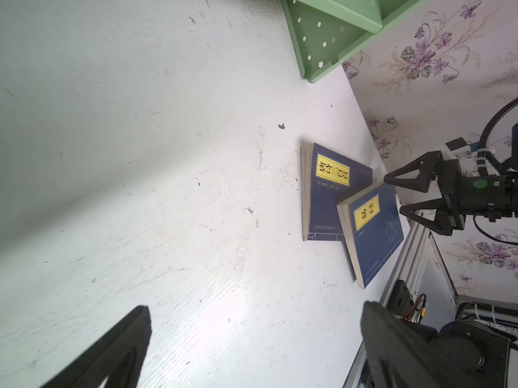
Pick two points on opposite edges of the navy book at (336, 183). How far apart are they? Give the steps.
Real size ≈ 13.0 cm
Endpoints: (336, 153), (336, 240)
Size in pixels = 240 − 153 = 87 px
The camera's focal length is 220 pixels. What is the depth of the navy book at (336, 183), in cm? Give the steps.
Depth = focal length × real size ÷ size in pixels = 220 × 13.0 ÷ 87 = 32.9 cm
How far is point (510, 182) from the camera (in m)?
0.308
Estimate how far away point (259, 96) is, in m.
0.300
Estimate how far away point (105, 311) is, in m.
0.170
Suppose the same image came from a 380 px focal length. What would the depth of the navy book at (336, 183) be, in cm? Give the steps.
Depth = focal length × real size ÷ size in pixels = 380 × 13.0 ÷ 87 = 56.8 cm
